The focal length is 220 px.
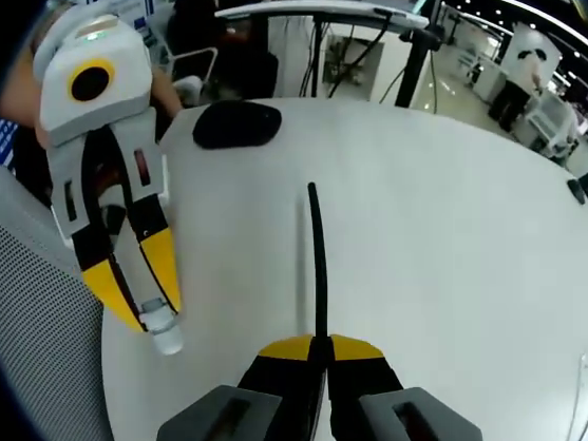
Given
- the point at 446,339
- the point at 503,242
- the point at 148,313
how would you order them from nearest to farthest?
the point at 148,313
the point at 446,339
the point at 503,242

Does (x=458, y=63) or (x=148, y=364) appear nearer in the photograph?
(x=148, y=364)

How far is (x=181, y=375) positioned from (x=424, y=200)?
251mm

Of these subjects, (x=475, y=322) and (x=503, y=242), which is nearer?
(x=475, y=322)

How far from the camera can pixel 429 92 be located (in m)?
2.06

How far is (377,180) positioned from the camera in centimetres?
19.8

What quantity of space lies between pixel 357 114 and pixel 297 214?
0.18 metres

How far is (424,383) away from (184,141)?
13.01 inches

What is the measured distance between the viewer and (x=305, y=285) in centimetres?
14.8

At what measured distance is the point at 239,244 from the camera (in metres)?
0.17

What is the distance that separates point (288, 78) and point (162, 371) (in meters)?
1.62

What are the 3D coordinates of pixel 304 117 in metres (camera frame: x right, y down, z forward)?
(0.011, -0.126, 0.252)

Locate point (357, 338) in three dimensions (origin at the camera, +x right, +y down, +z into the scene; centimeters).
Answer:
(4.0, 7.7, 12.7)

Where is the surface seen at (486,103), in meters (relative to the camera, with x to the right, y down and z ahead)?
(2.985, -1.928, 2.185)

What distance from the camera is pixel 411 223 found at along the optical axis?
0.17m

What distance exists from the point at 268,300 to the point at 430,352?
4.82 inches

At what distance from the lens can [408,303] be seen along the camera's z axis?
13.8 cm

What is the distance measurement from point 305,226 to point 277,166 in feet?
0.23

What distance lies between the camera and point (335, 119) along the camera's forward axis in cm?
25.1

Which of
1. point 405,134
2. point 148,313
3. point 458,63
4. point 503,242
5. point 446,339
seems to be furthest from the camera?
point 458,63

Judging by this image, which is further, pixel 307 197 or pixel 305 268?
pixel 307 197

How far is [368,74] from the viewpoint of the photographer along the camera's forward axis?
4.946 ft

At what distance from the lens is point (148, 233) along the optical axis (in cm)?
11.1
